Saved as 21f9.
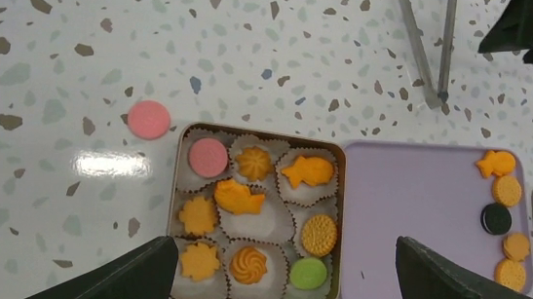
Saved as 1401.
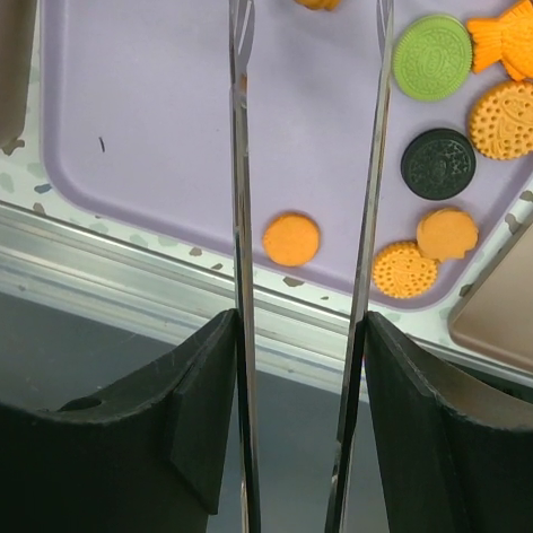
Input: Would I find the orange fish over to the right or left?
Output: Right.
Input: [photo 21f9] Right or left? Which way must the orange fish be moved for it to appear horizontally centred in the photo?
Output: Left.
